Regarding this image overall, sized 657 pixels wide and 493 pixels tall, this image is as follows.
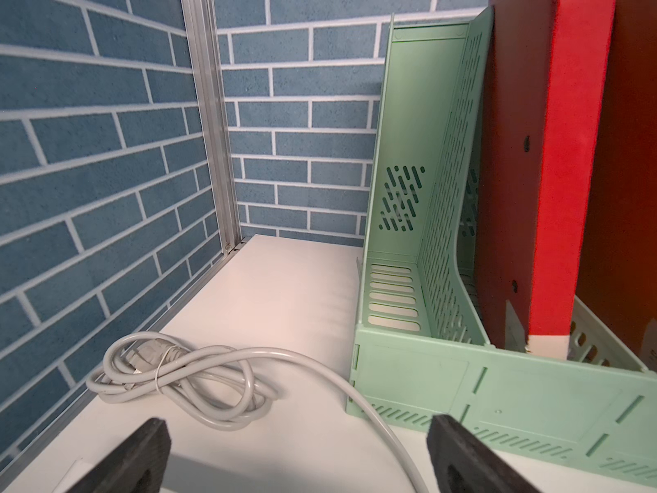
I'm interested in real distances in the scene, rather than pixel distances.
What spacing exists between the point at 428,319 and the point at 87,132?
0.411m

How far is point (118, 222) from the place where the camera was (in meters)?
0.305

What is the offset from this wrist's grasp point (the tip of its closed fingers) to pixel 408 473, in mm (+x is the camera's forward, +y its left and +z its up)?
(99, -65, -91)

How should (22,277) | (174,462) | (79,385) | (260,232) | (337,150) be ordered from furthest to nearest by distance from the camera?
(260,232) → (337,150) → (79,385) → (22,277) → (174,462)

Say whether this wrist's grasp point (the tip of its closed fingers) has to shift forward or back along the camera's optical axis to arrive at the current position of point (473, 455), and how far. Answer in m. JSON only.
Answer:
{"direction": "back", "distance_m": 0.020}

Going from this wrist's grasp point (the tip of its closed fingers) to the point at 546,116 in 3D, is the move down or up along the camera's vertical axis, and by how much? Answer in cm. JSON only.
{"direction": "up", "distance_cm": 11.4}

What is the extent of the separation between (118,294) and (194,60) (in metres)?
0.332

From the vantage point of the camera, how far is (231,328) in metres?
0.307

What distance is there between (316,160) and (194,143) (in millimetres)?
198

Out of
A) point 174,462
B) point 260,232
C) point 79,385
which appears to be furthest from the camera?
point 260,232

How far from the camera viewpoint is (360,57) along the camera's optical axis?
0.399m

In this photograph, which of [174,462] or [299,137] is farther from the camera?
[299,137]

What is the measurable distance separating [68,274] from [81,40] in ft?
0.707

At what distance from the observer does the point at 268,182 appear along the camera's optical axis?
1.655ft

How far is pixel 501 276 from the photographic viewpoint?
236 millimetres

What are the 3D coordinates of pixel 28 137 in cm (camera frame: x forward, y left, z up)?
(21.5, 25.7, 8.8)

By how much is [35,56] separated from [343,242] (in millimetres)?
435

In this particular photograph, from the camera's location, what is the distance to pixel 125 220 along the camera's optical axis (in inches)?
12.40

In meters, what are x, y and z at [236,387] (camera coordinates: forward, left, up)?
(0.234, 0.083, -0.118)

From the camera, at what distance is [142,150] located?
1.096 feet

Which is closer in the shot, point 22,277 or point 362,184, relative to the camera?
point 22,277

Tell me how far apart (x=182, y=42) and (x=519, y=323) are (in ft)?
1.636

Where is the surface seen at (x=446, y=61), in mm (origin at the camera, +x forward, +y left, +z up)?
(331, -127, 190)

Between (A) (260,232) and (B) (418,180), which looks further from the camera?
(A) (260,232)

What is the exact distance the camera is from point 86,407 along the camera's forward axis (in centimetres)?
21.3

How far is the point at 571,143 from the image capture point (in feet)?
0.486

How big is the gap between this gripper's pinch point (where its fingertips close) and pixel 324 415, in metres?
0.150
